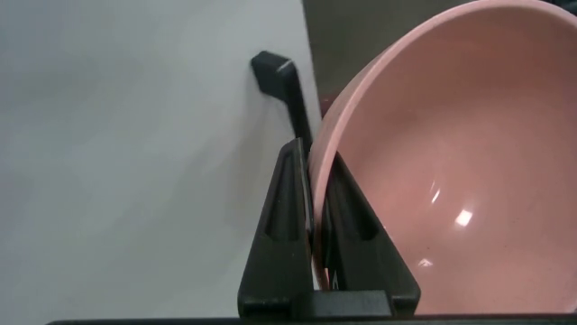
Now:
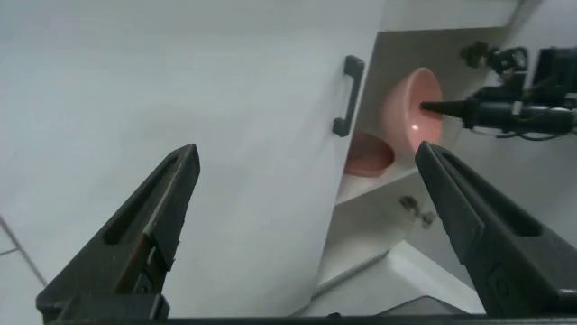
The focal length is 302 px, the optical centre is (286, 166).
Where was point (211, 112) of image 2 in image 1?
out of view
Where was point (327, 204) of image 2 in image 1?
hidden
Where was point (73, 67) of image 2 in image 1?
out of view
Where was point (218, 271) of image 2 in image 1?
out of view
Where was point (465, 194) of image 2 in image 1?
on the gripper
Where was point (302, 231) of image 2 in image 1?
hidden
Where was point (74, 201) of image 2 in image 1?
out of view
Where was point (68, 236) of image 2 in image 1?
out of view
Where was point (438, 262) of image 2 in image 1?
hidden
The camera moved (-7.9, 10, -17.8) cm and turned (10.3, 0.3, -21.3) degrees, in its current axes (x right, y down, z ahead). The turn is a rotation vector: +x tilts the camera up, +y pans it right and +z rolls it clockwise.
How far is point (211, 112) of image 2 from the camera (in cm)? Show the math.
Match in image 1: out of view, so can't triangulate
Depth ≈ 28.9 cm
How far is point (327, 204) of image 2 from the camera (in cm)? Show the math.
Match in image 1: hidden, so can't triangulate
Depth ≈ 52.5 cm
